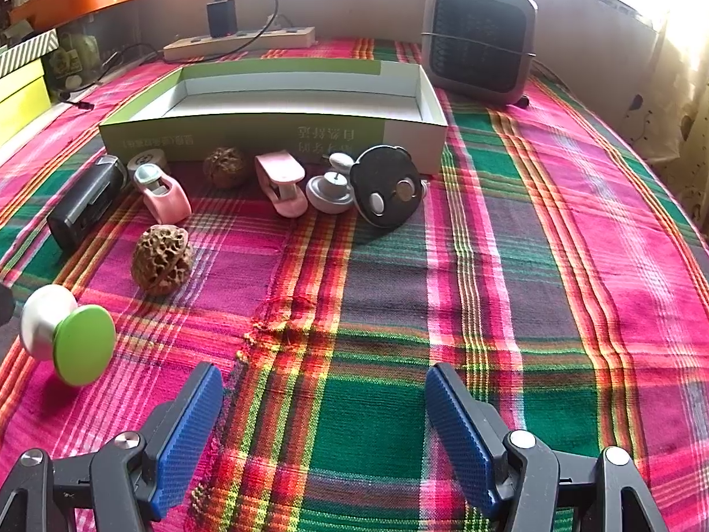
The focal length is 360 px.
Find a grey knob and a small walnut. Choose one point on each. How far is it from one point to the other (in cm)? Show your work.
Grey knob: at (329, 191), depth: about 17.5 cm
Small walnut: at (225, 167), depth: about 18.8 cm
Difference across the image: about 6.0 cm
Depth difference = 18.8 - 17.5 = 1.3 cm
Straight-line distance = sqrt(difference across the image^2 + depth difference^2) = sqrt(6.0^2 + 1.3^2) = 6.1 cm
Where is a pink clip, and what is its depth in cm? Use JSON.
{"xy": [164, 194], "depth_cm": 17.0}
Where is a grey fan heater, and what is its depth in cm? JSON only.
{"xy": [478, 40], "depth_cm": 27.0}
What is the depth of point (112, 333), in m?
0.121
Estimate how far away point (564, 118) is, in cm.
31.8
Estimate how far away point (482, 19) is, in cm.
25.4
